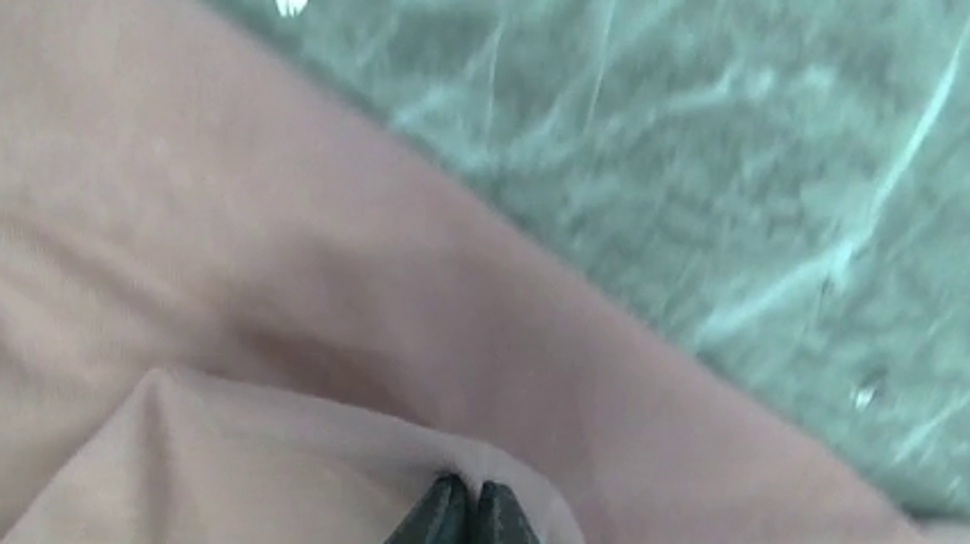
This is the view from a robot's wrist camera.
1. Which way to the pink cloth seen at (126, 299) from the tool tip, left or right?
Looks like left.
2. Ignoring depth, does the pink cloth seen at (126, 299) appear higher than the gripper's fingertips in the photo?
Yes.
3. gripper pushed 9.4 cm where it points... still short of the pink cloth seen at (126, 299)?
no
